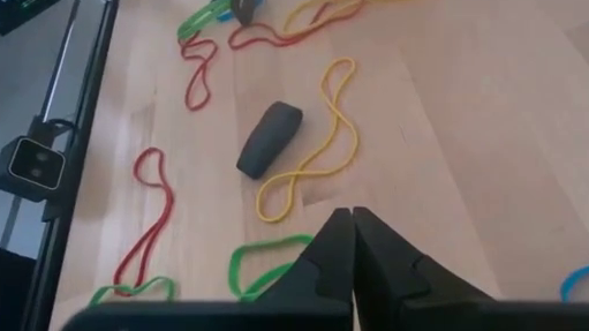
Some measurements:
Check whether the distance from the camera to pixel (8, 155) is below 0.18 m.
no

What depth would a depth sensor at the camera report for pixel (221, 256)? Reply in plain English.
The distance between the lens and pixel (221, 256) is 0.259 m.

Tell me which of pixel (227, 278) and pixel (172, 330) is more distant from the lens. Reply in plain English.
Of pixel (227, 278) and pixel (172, 330), the more remote from the camera is pixel (227, 278).

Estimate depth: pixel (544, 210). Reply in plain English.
Seen from the camera, pixel (544, 210) lies at a depth of 0.183 m.

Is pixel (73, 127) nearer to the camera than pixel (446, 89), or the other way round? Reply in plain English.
Of pixel (446, 89) and pixel (73, 127), the one in front from the camera's view is pixel (446, 89).

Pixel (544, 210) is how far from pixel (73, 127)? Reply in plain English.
The distance separating pixel (73, 127) and pixel (544, 210) is roughly 0.449 m.

